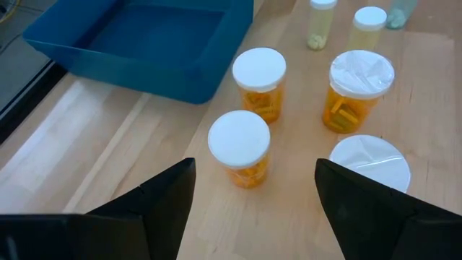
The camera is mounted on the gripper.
Question: Tell me the sideways offset of the white cap at (364, 154) relative to the end effector. I need it in cm. No need to be exact. Leave out the unit. Count right as positive.
Answer: 7

Question: Tell me the sideways offset of the dark blue tray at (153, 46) relative to the end effector. I need it in cm. No need to be exact. Leave out the unit. Use signs: + is right.
Answer: -13

Question: Tell me the sideways offset of the small pale bottle at (321, 13) relative to the end effector. I need it in cm. No need to be exact. Leave out the unit. Use signs: + is right.
Answer: 8

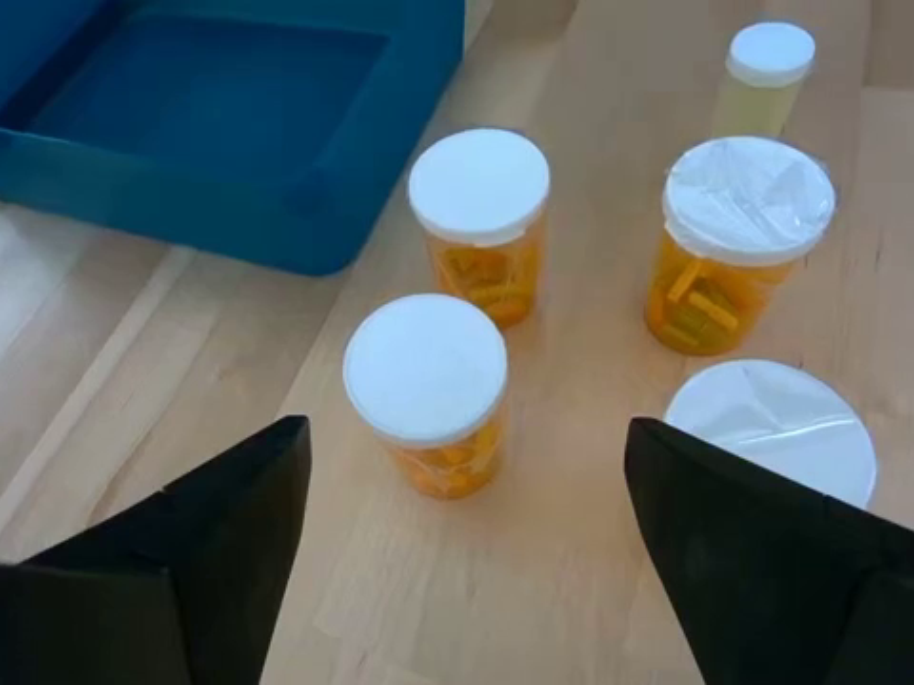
Question: Tell me the sideways offset of the white cap at (476, 179) relative to the end effector. I need it in cm. No need to be exact. Leave out the unit. Positive means right.
Answer: 1

Question: Tell me the sideways offset of the dark blue tray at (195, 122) relative to the end effector. I need it in cm. No need to be exact. Leave out the unit. Use signs: + is right.
Answer: -13

Question: Tell me the sideways offset of the small pale bottle at (770, 63) relative to the end effector. I need it in cm. No need to be exact. Leave out the unit. Count right as positive.
Answer: 12

